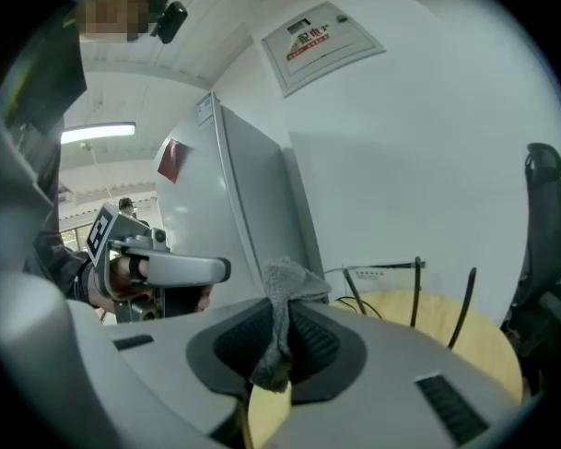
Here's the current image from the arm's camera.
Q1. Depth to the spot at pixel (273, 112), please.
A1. Approx. 79.5 cm

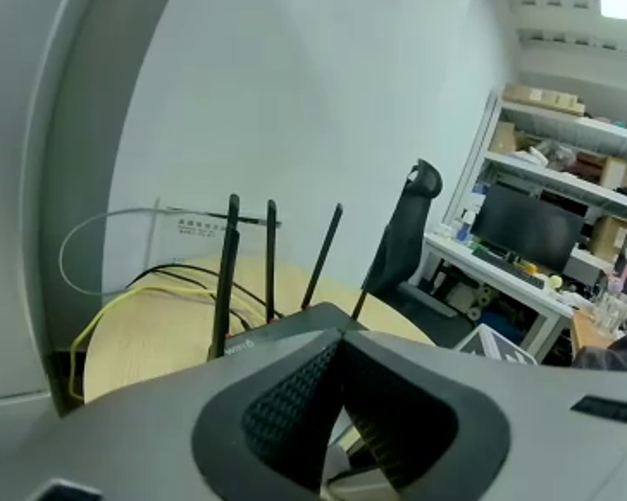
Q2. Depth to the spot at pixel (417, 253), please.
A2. Approx. 140.5 cm

